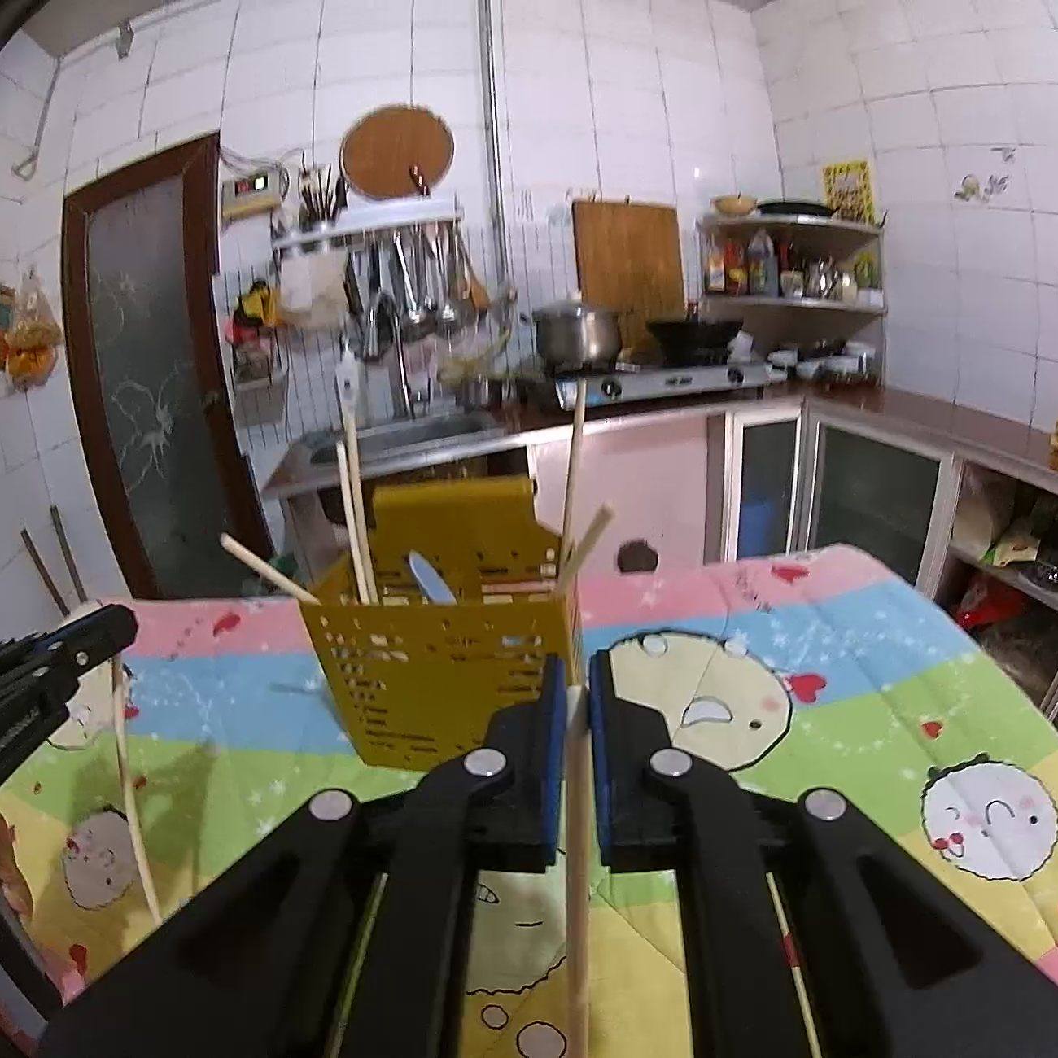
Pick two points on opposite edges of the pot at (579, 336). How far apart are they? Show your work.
Physical size ≈ 22.9 cm
Edge pixels: (536, 340), (619, 331)
Size in the image = sqrt((619 - 536)^2 + (340 - 331)^2) = 83 px
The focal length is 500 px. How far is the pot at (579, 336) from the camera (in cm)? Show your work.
Distance from the camera = focal length * physical size / size in the image = 500 * 22.9 / 83 = 138.0 cm
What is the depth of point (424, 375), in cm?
146.3
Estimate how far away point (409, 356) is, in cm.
141.5
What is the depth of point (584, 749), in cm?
10.8
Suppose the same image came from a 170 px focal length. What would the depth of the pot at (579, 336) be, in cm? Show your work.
Distance from the camera = focal length * physical size / size in the image = 170 * 22.9 / 83 = 46.9 cm
